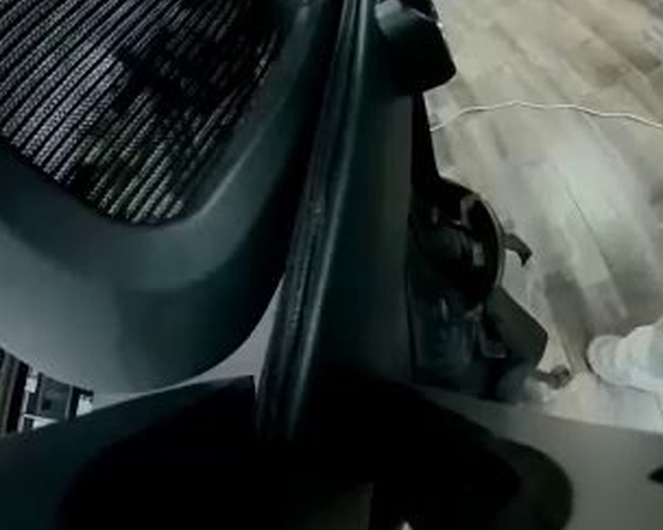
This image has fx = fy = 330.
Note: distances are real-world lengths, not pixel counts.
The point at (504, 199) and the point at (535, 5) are 106.8 centimetres apart.
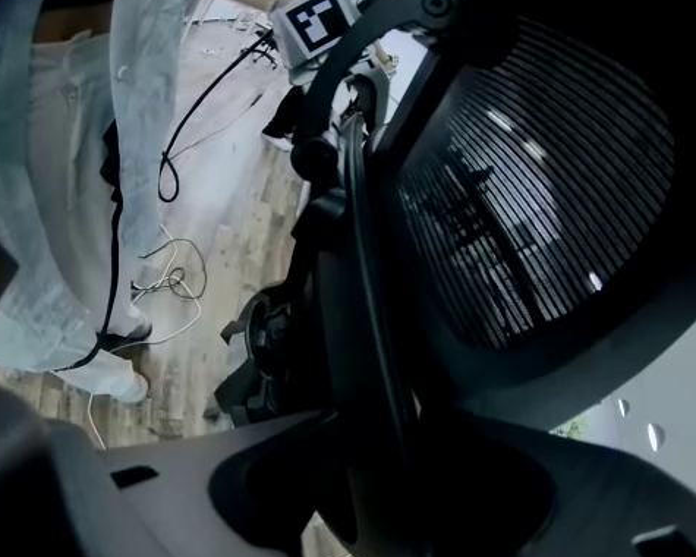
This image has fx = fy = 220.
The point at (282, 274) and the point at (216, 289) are 38.4 centimetres apart.
